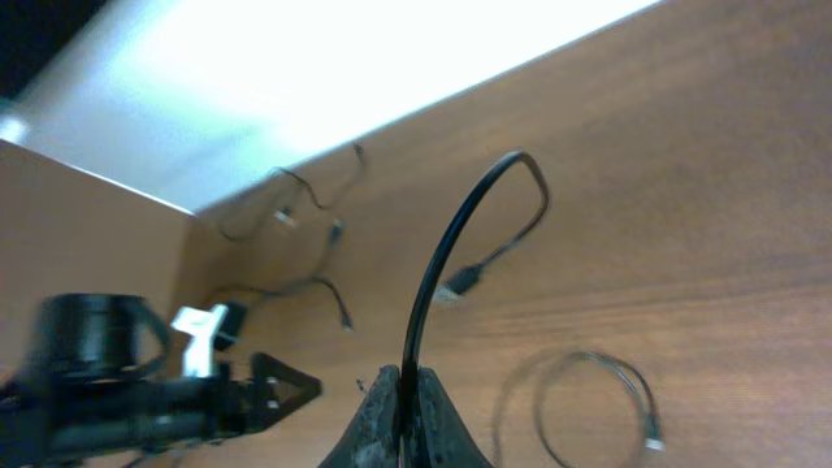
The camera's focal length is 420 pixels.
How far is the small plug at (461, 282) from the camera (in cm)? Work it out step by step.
True span ~ 7.3 cm
Opposite edges: (439, 301), (479, 267)
Span in pixels = sqrt((479 - 439)**2 + (301 - 267)**2) = 52 px
Depth = focal length * true span / span in pixels = 420 * 7.3 / 52 = 59.0 cm
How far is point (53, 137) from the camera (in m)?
0.81
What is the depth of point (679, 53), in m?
0.53
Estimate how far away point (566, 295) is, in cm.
49.7
